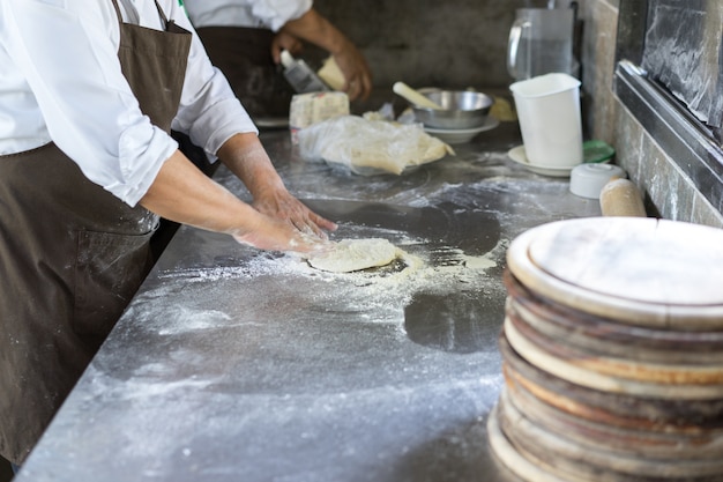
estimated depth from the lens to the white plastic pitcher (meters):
2.83
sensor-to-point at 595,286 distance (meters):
1.73
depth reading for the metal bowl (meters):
3.39
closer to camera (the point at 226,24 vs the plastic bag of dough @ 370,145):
plastic bag of dough @ 370,145
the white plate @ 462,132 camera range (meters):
3.22
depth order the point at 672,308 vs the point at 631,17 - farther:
point at 631,17
